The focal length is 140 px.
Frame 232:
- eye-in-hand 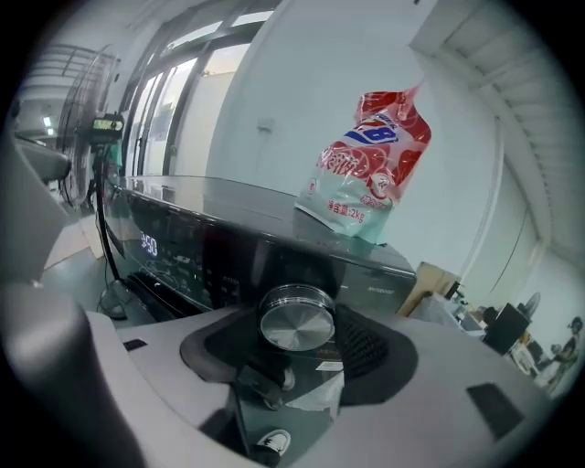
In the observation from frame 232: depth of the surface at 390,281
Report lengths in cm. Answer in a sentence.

The scene depth at the surface at 390,281 is 10.2 centimeters.

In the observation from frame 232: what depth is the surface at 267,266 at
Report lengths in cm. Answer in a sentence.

The distance between the lens and the surface at 267,266 is 10.3 centimeters.

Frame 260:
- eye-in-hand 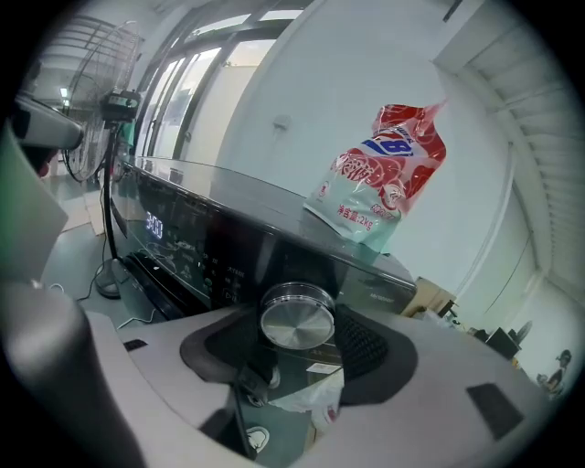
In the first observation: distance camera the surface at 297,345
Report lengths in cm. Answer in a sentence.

The distance between the lens and the surface at 297,345 is 10.0 centimeters.

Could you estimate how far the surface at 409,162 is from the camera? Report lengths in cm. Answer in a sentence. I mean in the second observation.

From where the picture was taken, the surface at 409,162 is about 12.7 centimeters away.

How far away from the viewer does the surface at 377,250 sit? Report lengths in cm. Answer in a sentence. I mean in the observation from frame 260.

The depth of the surface at 377,250 is 15.6 centimeters.

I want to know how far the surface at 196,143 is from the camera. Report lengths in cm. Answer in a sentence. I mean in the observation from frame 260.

Looking through the camera, the surface at 196,143 is about 125.6 centimeters away.

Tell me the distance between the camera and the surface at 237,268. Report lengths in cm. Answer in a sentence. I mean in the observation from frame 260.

The surface at 237,268 has a depth from the camera of 10.9 centimeters.

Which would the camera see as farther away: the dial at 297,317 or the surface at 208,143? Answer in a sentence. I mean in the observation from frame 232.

Ranking the dial at 297,317 and the surface at 208,143 by depth, the farther comes out as the surface at 208,143.

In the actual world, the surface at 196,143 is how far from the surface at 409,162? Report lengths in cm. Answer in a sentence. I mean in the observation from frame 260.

Going straight from the surface at 196,143 to the surface at 409,162 covers 198.6 centimeters.

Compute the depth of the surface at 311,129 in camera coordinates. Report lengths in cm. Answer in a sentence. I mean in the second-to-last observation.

The camera is separated from the surface at 311,129 by 72.2 centimeters.

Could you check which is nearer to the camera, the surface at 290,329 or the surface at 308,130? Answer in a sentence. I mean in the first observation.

Of the surface at 308,130 and the surface at 290,329, the one nearer the lens is the surface at 290,329.

